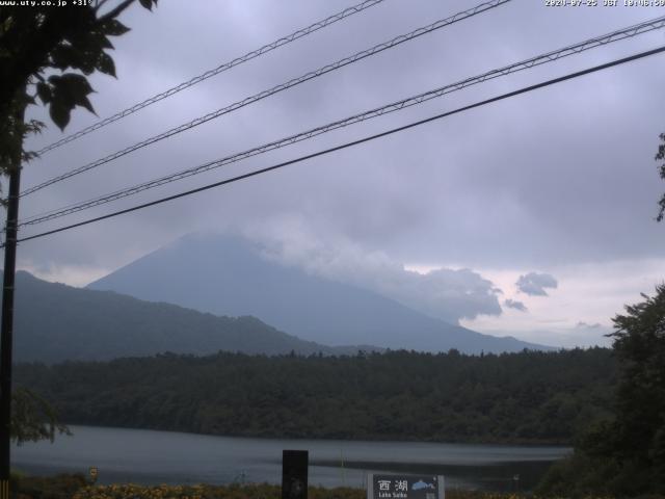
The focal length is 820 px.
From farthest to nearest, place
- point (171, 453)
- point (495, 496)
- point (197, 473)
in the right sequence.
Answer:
point (171, 453) > point (197, 473) > point (495, 496)

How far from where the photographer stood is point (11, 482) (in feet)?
56.9

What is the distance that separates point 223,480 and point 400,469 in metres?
12.0

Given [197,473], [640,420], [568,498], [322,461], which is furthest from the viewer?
[322,461]

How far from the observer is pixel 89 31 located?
3154 mm

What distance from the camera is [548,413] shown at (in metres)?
76.1

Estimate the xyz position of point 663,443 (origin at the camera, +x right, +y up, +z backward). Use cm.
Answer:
(856, -501, -2117)

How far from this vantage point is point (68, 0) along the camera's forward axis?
2.93 m

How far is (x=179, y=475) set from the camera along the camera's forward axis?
4047 centimetres

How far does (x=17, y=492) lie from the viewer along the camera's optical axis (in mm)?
16938

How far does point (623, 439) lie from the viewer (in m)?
23.6

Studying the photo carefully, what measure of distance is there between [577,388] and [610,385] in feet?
20.8

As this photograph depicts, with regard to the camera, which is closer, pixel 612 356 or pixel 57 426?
pixel 57 426

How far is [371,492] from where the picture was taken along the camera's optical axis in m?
10.1

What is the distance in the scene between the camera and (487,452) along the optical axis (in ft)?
217

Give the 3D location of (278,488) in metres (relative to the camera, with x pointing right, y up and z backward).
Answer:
(-1.21, -5.37, -18.44)

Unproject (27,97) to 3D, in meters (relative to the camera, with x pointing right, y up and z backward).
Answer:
(-1.37, 0.68, -3.68)

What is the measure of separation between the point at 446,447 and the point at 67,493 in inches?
2416

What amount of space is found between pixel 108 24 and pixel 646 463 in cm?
2295

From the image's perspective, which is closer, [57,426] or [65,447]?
[57,426]

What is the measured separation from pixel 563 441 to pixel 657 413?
2124 inches

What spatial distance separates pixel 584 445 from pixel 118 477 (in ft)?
70.7
